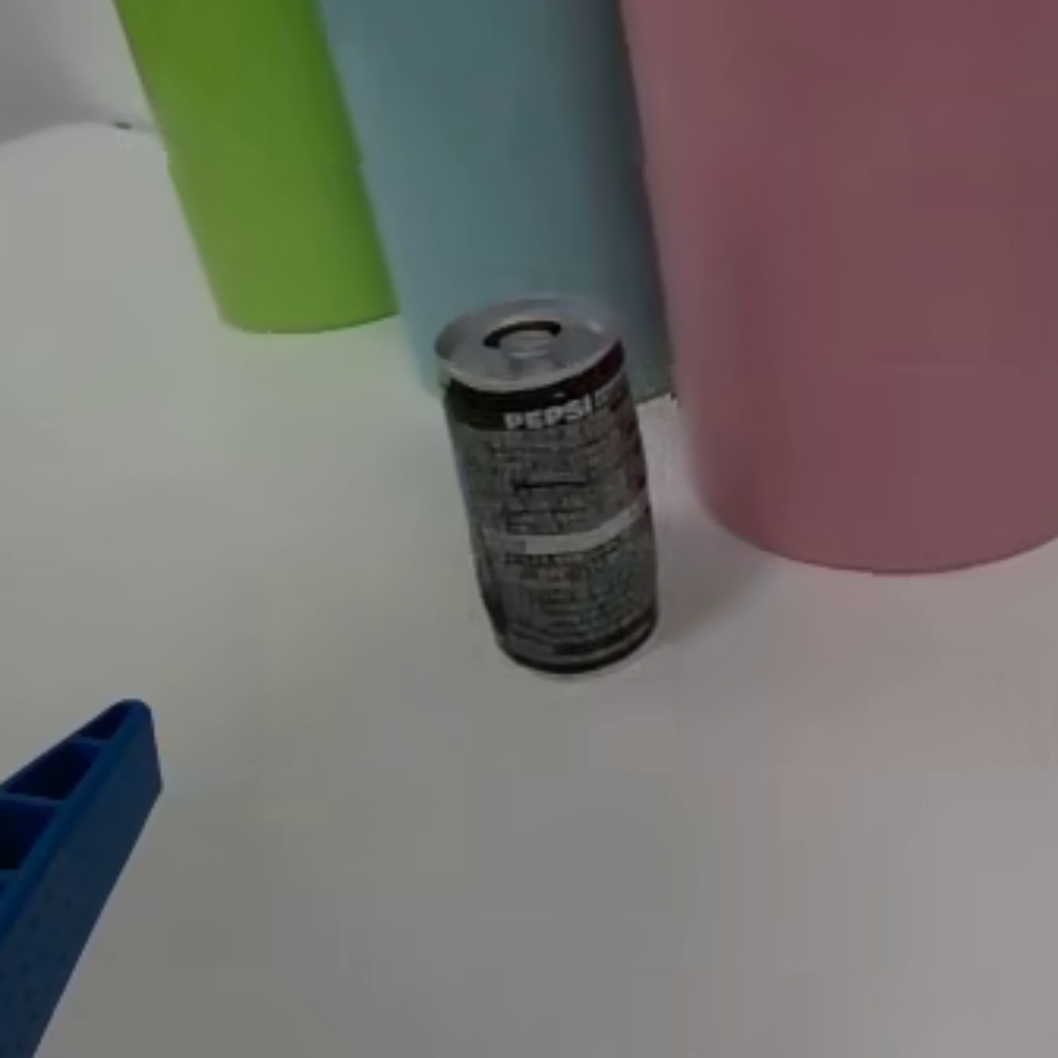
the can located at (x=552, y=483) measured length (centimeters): 11
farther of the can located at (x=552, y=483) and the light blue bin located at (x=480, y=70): light blue bin
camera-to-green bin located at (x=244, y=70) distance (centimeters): 55
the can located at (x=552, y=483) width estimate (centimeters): 5
